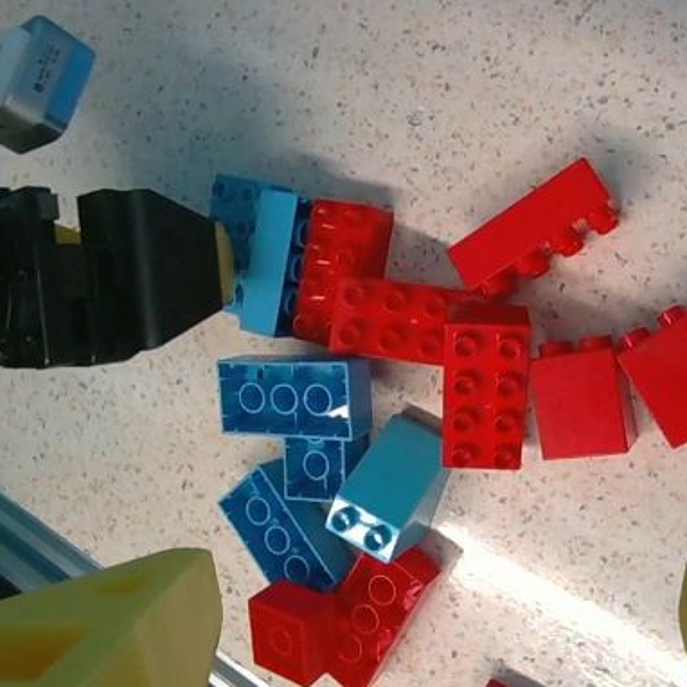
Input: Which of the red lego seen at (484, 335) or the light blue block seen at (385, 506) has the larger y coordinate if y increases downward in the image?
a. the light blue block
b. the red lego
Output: a. the light blue block
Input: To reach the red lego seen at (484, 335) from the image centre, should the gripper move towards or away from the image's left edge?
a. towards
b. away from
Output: b. away from
